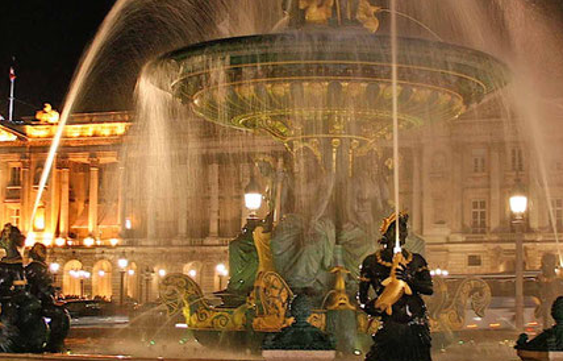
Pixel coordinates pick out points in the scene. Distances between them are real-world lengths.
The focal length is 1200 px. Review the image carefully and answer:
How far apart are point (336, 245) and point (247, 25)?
24.7 ft

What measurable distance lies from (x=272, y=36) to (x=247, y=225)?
122 inches

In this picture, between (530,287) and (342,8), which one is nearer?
(342,8)

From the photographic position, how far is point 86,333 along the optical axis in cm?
2332

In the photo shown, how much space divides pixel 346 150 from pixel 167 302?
10.1ft

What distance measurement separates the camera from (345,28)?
52.8 ft

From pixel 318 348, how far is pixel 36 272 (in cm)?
445

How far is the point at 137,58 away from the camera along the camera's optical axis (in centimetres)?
3411

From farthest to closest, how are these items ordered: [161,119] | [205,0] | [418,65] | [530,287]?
[161,119], [530,287], [205,0], [418,65]

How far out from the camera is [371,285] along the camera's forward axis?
448 inches

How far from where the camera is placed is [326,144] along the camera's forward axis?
15.9 m

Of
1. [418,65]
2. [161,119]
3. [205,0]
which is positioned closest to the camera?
[418,65]

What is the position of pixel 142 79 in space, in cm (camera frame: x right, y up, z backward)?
(-203, 148, -1769)

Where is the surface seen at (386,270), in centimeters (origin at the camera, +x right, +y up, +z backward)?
(96, -83, -1110)

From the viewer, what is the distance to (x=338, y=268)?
47.7 feet

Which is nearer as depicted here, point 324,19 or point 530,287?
point 324,19

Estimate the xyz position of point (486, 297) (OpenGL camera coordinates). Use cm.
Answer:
(284, -162, -1672)

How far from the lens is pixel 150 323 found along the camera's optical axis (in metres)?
18.5

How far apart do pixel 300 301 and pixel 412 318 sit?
5.06ft

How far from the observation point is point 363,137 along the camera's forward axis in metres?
16.1

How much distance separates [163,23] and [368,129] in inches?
311

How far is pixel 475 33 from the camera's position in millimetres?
20644

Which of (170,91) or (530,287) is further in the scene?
(530,287)
